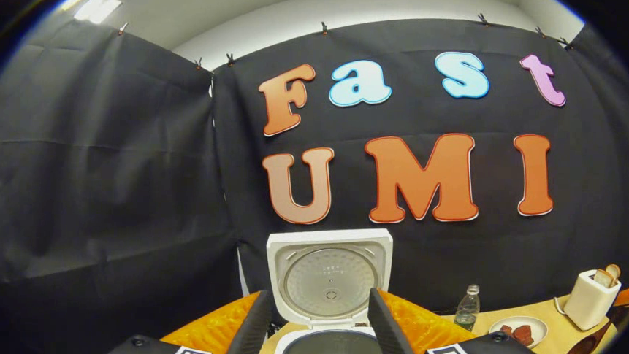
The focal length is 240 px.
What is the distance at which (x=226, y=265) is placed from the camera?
0.990m

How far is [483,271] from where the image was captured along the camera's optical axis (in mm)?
529

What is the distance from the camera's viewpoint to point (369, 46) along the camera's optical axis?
81.3 cm

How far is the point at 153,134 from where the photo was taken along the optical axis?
75.5cm

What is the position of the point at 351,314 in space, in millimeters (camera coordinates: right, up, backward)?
(83, -338, -421)

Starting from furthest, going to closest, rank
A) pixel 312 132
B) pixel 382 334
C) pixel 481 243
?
1. pixel 312 132
2. pixel 481 243
3. pixel 382 334

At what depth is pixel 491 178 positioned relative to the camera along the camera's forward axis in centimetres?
55.8

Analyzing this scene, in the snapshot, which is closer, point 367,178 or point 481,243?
point 481,243

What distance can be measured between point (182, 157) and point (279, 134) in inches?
17.44

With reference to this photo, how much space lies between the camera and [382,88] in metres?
0.778

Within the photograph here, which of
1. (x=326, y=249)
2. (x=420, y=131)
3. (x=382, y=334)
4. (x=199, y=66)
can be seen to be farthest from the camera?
(x=199, y=66)

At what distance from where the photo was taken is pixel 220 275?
932mm

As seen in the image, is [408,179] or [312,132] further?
[312,132]

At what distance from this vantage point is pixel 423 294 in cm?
60.7

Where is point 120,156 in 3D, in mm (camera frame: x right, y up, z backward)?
(-656, 102, -589)

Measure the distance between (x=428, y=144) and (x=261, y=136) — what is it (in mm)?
710

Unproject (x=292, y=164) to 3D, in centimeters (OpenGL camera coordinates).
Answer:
(-8.9, 5.8, -94.4)

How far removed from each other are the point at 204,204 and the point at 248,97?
2.083ft

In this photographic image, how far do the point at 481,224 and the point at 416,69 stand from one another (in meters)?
0.635

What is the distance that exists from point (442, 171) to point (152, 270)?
1018mm

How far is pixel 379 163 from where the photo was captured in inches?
29.32

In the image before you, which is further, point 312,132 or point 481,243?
point 312,132

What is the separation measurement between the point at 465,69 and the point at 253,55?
106.8 centimetres
